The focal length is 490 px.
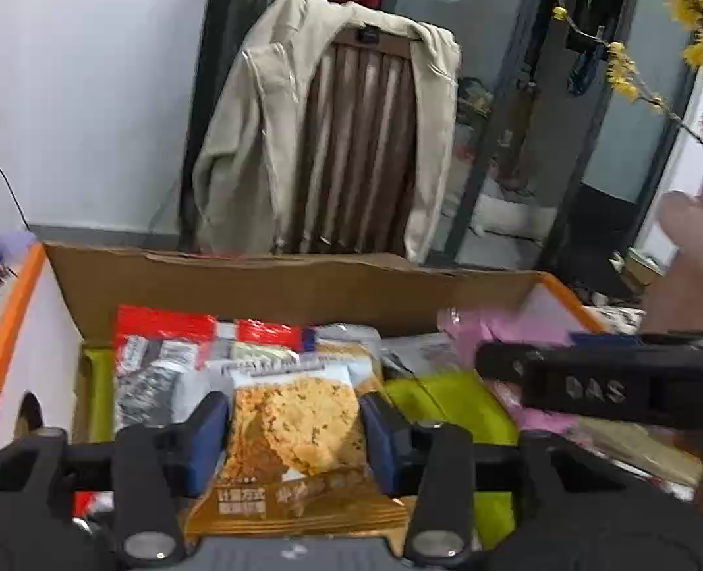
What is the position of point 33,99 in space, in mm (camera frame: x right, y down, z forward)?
(-935, -563, 1172)

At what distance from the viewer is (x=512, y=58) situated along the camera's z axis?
167.1 cm

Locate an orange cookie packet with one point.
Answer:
(298, 448)

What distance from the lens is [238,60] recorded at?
2.700 feet

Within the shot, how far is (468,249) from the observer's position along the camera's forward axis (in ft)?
7.66

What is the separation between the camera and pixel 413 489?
9.7cm

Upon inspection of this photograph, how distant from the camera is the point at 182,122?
139.6cm

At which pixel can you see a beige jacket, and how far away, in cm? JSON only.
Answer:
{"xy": [268, 119], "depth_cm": 86.6}

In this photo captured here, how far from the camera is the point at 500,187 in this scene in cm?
342.4

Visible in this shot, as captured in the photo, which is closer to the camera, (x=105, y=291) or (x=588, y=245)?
(x=105, y=291)

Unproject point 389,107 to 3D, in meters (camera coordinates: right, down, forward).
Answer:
(0.086, -0.378, 1.004)

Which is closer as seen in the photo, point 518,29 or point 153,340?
point 153,340

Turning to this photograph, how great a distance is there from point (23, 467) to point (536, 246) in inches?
113.30

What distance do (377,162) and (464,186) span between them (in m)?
1.01

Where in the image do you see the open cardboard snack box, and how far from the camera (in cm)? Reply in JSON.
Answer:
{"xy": [239, 280], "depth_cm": 25.3}

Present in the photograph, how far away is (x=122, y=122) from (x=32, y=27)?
428 mm

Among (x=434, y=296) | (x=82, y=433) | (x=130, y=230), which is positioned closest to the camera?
(x=82, y=433)

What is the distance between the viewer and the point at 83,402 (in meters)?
0.21

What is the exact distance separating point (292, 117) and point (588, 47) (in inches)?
110.53

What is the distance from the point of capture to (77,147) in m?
1.31
